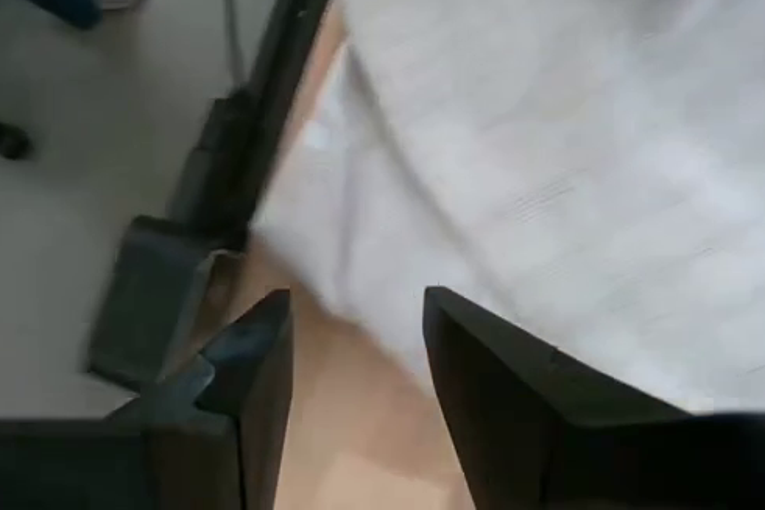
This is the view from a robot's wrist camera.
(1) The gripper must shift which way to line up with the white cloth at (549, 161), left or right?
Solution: right
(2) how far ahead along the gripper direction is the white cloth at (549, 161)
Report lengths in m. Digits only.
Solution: 0.079
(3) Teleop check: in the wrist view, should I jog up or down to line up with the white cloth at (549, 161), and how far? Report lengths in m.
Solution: up 0.015
